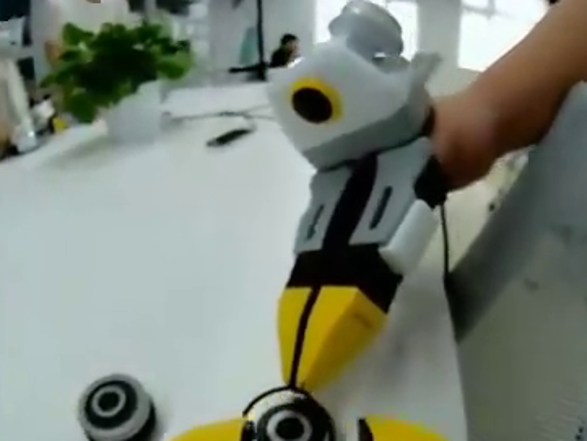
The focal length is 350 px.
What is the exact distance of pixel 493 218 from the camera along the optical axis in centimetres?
23.3

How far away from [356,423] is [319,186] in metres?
0.137

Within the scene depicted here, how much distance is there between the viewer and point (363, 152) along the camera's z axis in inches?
7.34

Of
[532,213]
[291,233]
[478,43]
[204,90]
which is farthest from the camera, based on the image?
[478,43]

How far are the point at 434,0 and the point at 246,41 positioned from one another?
3865 mm

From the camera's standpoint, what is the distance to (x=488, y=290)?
222 mm

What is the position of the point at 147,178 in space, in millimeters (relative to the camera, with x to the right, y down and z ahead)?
(-215, -66, 478)

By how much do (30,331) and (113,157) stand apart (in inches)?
19.33

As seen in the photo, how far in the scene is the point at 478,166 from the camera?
0.209 m

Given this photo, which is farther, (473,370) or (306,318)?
(473,370)

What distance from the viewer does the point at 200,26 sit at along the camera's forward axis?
388.2 centimetres

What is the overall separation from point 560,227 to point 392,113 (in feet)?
0.429

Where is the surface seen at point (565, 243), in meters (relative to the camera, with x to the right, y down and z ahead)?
(0.166, 0.009, 0.165)

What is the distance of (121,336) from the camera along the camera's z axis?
0.203 meters

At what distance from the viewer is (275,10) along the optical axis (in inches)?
178.22

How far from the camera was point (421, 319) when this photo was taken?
214 millimetres

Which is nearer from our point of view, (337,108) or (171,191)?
(337,108)

